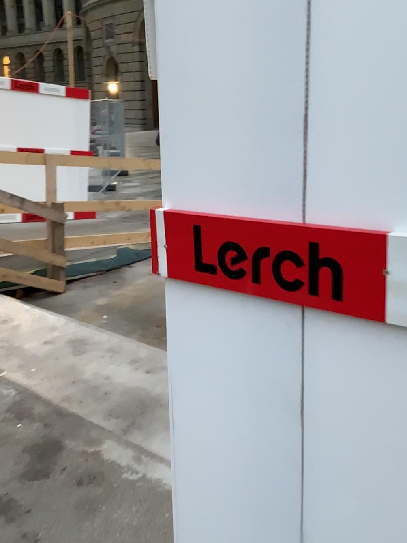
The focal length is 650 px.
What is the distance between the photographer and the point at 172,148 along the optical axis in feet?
4.34

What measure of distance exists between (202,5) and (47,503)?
1.72 metres

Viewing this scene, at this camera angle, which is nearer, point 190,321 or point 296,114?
point 296,114

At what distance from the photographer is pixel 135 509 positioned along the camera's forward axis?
2.16 m

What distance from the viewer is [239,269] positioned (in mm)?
1236

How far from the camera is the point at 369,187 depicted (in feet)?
3.38

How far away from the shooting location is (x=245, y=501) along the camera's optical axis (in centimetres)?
138

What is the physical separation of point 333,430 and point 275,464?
0.56 feet

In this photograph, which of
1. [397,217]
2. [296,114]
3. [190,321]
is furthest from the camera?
[190,321]

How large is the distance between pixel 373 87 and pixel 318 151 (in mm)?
139

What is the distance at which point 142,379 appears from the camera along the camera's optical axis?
3115 mm

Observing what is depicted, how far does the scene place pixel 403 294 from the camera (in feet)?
3.35

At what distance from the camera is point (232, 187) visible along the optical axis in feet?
4.01

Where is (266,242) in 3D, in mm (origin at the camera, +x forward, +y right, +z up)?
(1164, 113, 53)

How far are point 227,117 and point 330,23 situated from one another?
267 millimetres

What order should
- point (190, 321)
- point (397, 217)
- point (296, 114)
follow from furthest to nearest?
point (190, 321), point (296, 114), point (397, 217)

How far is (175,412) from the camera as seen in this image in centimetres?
149

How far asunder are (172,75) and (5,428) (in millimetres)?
1911

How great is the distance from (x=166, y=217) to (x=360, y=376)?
521 mm

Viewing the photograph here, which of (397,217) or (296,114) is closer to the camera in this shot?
(397,217)

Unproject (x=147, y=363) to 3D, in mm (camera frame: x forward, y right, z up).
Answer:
(3285, -283, -469)

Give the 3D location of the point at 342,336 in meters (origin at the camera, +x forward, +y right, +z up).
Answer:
(1.13, 0.24, -0.11)
